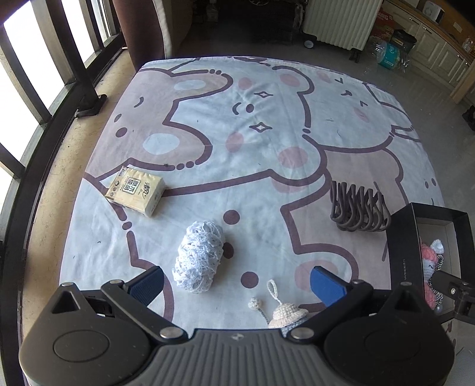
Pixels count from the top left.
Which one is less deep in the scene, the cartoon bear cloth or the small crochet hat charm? small crochet hat charm
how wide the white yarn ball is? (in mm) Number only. 51
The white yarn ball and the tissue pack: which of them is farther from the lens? tissue pack
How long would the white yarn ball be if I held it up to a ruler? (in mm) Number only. 84
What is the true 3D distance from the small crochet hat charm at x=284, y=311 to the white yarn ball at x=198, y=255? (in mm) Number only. 111
